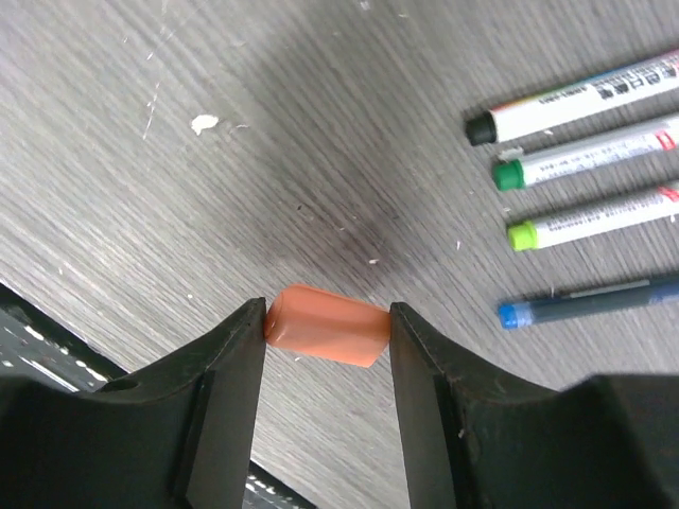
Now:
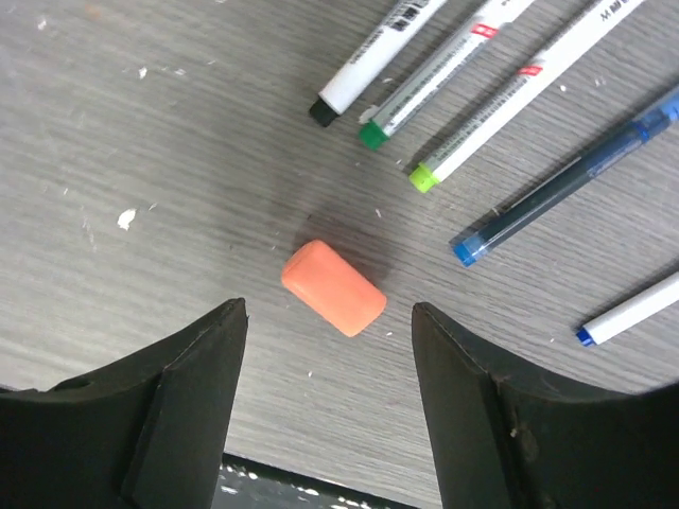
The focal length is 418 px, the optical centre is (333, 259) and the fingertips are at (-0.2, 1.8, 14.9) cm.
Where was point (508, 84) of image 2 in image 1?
[644, 194]
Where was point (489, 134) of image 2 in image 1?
[603, 229]
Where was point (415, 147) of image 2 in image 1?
[528, 204]
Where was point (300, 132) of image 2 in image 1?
[441, 134]
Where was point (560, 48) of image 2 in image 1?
out of view
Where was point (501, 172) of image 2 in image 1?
[579, 261]
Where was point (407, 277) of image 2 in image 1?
[444, 312]
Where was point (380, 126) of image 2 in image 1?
[524, 174]
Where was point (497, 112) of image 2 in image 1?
[622, 215]
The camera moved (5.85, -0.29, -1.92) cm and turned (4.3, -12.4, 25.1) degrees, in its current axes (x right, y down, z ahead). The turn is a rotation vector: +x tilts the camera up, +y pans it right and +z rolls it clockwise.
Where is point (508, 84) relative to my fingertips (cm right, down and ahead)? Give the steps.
Match in image 1: (644, 194)
Lens distortion: small
Corrected for the turn = (644, 194) rotated by (-4.3, 12.4, -25.1) degrees = (735, 46)
Shift in x = 735 - 508 = 227 px
Pixels from centre = 735 - 333 = 402 px
Depth = (focal length * move right - pixels from centre * move ahead) / shift = (418 * 5.85 - 402 * (-1.92)) / 227 = (2445.3 - (-771.84)) / 227 = 3217.14 / 227 = 14.2 cm
Right of the camera = (x - centre x) * depth / focal length = (508 - 333) * 14.2 / 418 = 5.9 cm
Down from the camera = (y - centre y) * depth / focal length = (84 - 259) * 14.2 / 418 = -5.9 cm
From the fingertips = (right, down, depth) - fingertips = (5.9, -5.9, 14.2) - (-0.2, 1.8, 14.9) = (6.1, -7.7, -0.7) cm
Would the fingertips close on that exact spot? no
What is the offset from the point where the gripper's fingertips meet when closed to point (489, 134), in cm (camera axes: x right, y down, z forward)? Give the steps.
Match in image 1: (603, 229)
Lens distortion: small
Corrected for the turn = (603, 229) rotated by (-4.3, 12.4, -25.1) degrees = (705, 105)
Shift in x = 705 - 489 = 216 px
Pixels from centre = 705 - 333 = 372 px
Depth = (focal length * move right - pixels from centre * move ahead) / shift = (418 * 5.85 - 372 * (-1.92)) / 216 = (2445.3 - (-714.24)) / 216 = 3159.54 / 216 = 14.6 cm
Right of the camera = (x - centre x) * depth / focal length = (489 - 333) * 14.6 / 418 = 5.4 cm
Down from the camera = (y - centre y) * depth / focal length = (134 - 259) * 14.6 / 418 = -4.4 cm
From the fingertips = (right, down, depth) - fingertips = (5.4, -4.4, 14.6) - (-0.2, 1.8, 14.9) = (5.6, -6.2, -0.3) cm
Would the fingertips close on that exact spot? no
